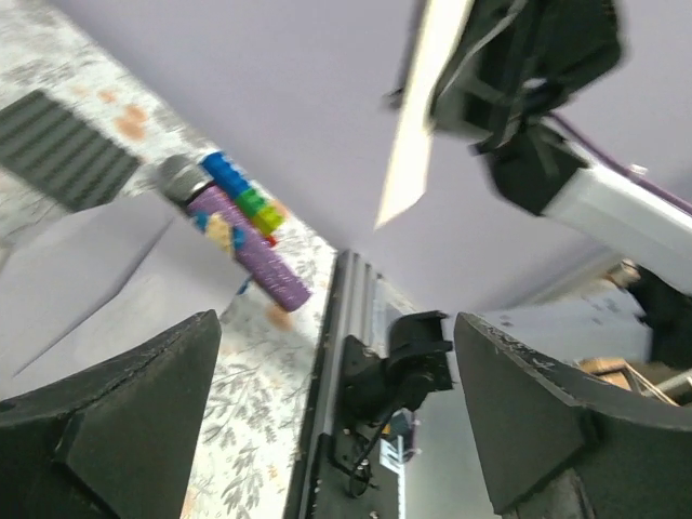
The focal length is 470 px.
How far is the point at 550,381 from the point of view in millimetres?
89

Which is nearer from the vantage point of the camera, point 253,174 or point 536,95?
point 536,95

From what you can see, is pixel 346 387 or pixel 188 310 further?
pixel 346 387

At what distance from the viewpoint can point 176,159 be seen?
54.8 cm

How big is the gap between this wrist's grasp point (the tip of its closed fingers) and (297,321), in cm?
45.8

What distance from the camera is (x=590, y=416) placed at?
0.229ft

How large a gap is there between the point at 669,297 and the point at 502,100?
0.312 meters

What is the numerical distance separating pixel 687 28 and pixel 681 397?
13.920 ft

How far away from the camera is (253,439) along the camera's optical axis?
1.445 ft

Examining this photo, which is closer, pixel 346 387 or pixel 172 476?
pixel 172 476

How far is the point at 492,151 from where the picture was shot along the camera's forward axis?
349 mm

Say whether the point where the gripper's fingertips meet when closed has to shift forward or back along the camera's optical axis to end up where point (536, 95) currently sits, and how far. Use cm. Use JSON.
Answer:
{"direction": "forward", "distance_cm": 19.1}

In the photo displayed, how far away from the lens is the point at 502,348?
109 mm

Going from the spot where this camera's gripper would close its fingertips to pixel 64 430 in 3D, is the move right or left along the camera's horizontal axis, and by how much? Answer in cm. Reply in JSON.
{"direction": "left", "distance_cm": 3.7}

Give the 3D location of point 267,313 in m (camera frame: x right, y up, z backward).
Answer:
(-0.096, -0.065, -0.566)

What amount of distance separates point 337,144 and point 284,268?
251 mm

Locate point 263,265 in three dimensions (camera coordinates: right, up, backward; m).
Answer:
(-0.102, -0.007, -0.570)

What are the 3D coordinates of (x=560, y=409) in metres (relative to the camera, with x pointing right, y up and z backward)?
(0.036, -0.025, -0.077)

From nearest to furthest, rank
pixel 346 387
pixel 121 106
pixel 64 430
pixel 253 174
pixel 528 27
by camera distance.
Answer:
1. pixel 64 430
2. pixel 528 27
3. pixel 346 387
4. pixel 121 106
5. pixel 253 174

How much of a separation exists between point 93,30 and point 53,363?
0.530 meters

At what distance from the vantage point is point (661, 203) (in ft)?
1.263

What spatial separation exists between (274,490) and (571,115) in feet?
2.074

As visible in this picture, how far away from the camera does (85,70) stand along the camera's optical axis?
59.2 centimetres

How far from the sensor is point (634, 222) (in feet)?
1.272

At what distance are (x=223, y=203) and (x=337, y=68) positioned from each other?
0.273 metres

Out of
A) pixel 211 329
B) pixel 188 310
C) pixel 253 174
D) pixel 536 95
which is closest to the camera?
pixel 211 329

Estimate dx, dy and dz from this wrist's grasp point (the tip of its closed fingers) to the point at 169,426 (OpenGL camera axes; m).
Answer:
(-0.037, -0.018, 0.043)
